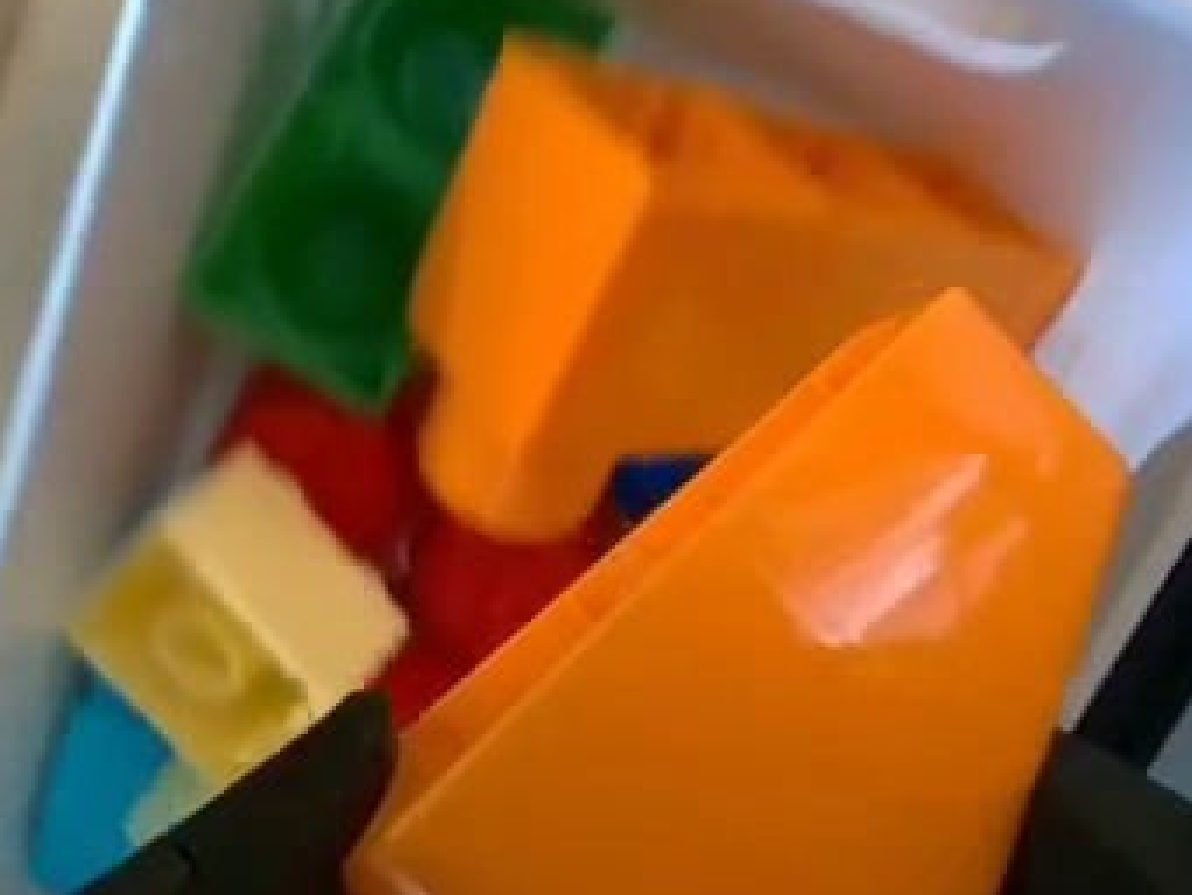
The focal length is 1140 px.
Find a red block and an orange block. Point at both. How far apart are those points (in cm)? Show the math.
Red block: pixel (340, 452), depth ≈ 15.6 cm
Orange block: pixel (690, 840), depth ≈ 7.7 cm
Offset in the image plane ≈ 5.0 cm
Depth offset = 15.6 − 7.7 = 7.9 cm
Straight-line distance = √(offset in the image plane² + depth offset²) = √(5.0² + 7.9²) = 9.3 cm
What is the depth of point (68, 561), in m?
0.145
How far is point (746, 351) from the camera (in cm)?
13.9
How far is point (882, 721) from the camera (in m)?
0.078
